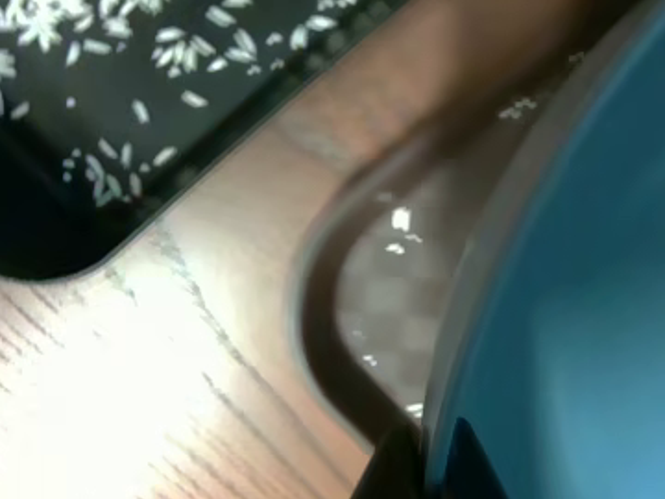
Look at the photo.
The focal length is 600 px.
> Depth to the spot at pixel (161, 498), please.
Estimated at 21 cm.
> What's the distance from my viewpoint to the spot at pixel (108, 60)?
Approximately 17 cm.
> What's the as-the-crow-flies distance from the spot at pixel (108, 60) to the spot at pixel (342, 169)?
That's roughly 7 cm.
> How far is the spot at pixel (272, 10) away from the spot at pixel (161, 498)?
Roughly 16 cm.
